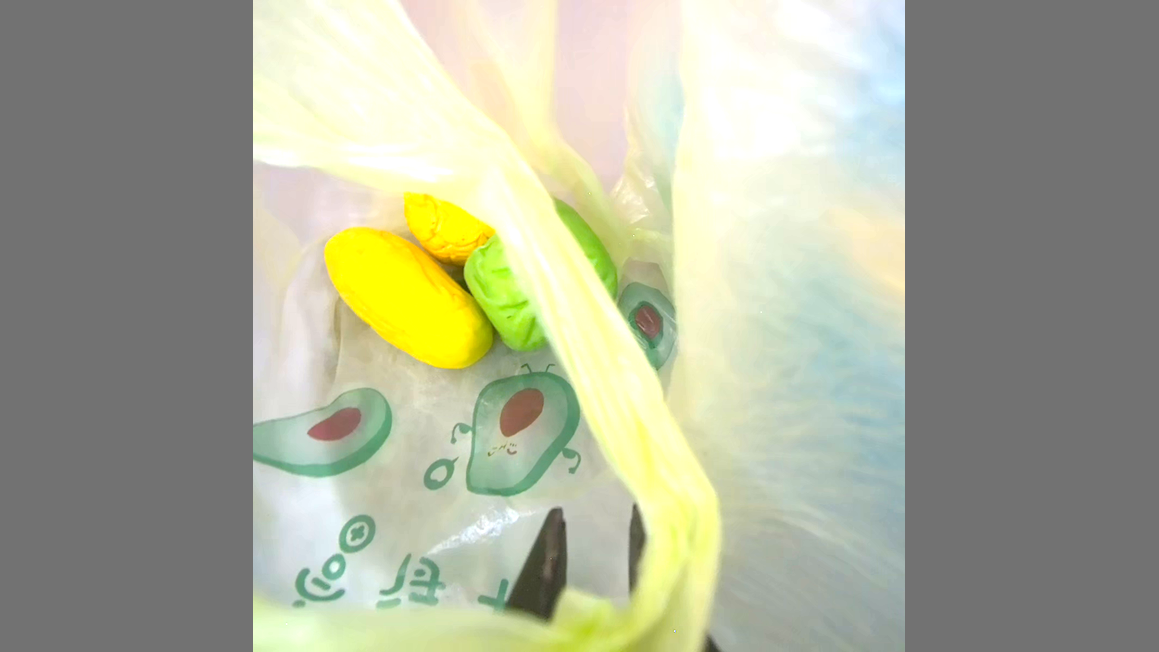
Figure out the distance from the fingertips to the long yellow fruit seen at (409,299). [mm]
152 mm
